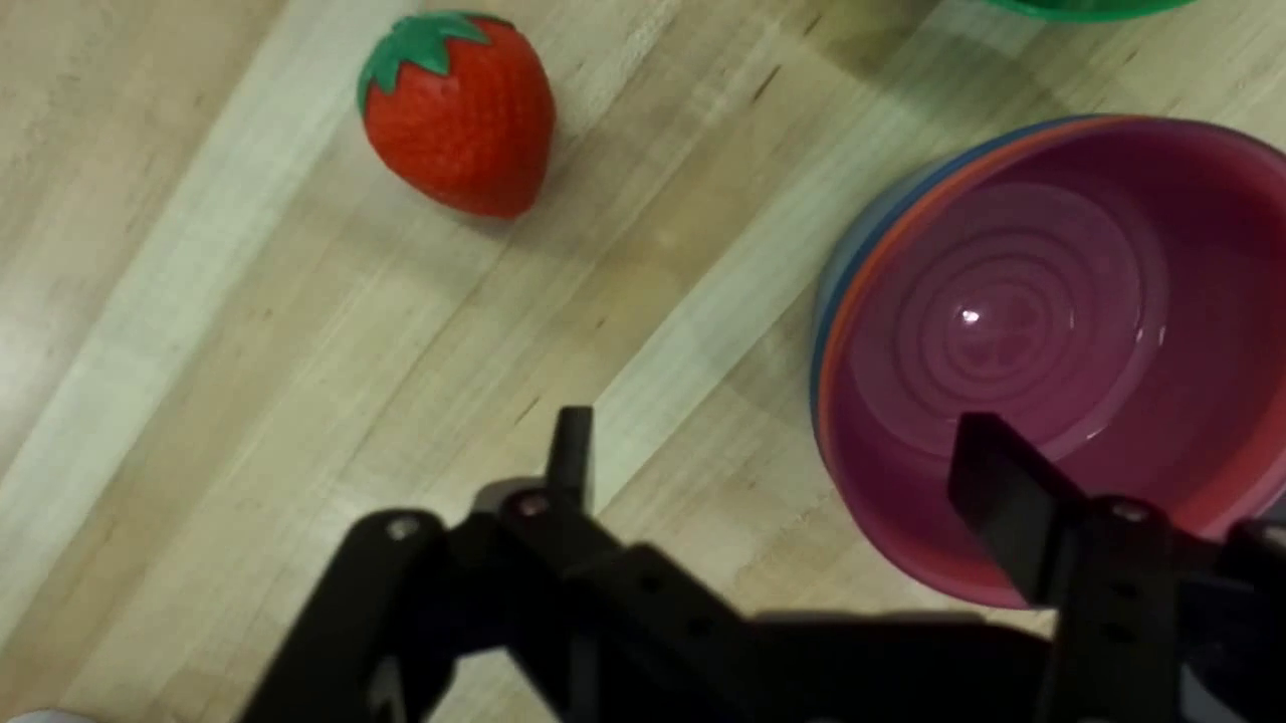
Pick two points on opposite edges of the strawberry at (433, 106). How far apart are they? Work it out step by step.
True size: about 4.5 cm
Opposite edges: (357, 94), (554, 127)
Size in the image = sqrt((554 - 357)^2 + (127 - 94)^2) = 200 px
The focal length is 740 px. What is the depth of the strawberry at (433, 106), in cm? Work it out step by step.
Distance = focal length * true size / size in the image = 740 * 4.5 / 200 = 16.6 cm
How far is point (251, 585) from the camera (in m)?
0.255
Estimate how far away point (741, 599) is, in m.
0.267
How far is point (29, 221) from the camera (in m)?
0.207
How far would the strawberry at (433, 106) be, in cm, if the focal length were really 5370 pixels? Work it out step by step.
Distance = focal length * true size / size in the image = 5370 * 4.5 / 200 = 120.8 cm
